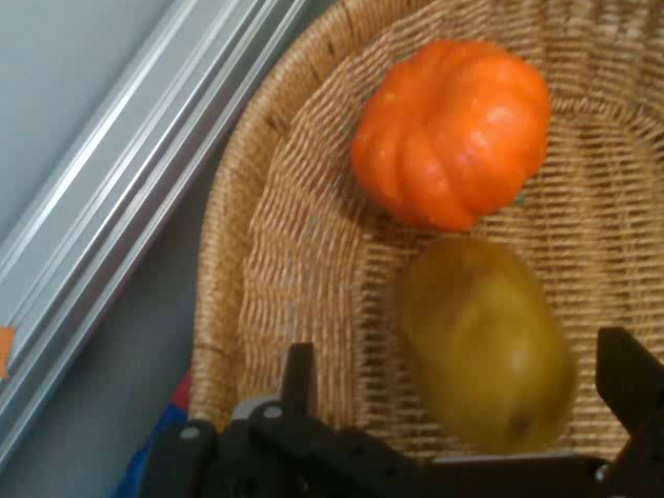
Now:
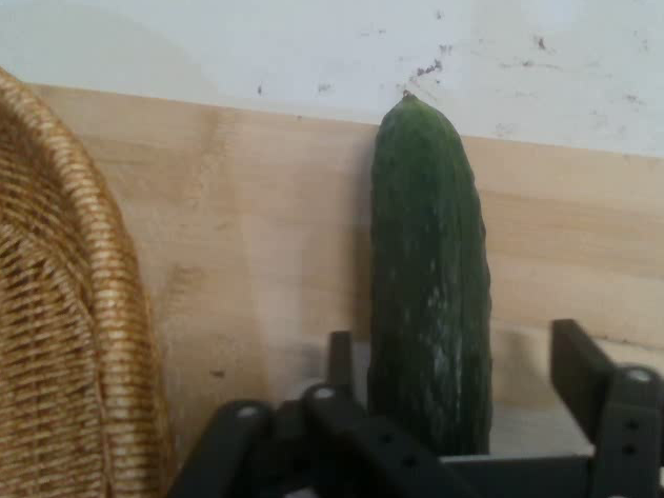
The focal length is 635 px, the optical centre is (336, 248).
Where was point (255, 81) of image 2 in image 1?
out of view
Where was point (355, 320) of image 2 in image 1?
out of view
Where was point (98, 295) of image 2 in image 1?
out of view
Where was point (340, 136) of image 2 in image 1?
out of view
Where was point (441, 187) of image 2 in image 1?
out of view
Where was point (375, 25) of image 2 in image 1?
out of view
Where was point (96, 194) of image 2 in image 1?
out of view
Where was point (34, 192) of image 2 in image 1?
out of view
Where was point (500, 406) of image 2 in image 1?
out of view
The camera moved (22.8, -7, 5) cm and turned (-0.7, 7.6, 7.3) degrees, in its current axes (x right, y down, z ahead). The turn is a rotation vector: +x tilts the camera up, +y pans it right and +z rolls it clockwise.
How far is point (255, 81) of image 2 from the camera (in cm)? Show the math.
Match in image 1: out of view, so can't triangulate
Estimated depth ≈ 29.4 cm
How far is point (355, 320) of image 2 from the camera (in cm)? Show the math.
Match in image 1: out of view, so can't triangulate
Estimated depth ≈ 23.5 cm
